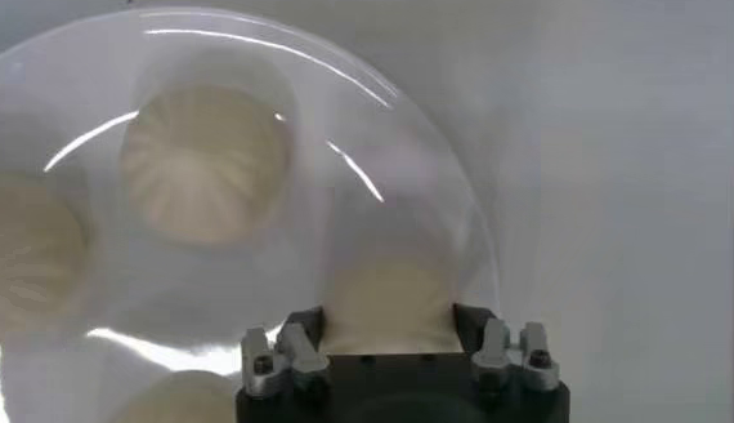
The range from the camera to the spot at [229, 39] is 225 mm.
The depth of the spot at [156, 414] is 212 mm.
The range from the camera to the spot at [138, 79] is 225 mm.
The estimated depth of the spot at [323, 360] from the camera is 149 mm.
